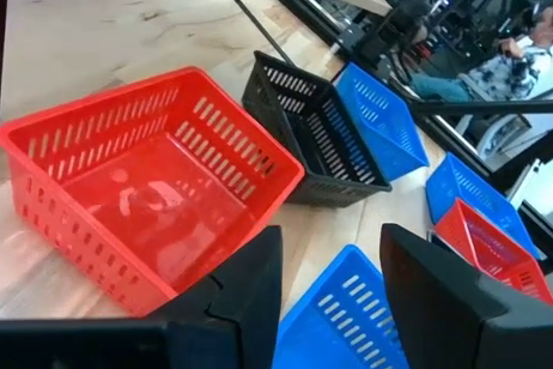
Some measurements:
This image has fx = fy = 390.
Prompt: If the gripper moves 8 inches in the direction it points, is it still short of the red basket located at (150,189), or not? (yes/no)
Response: no

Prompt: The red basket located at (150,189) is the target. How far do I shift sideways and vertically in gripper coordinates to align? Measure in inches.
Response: left: 4 and down: 2

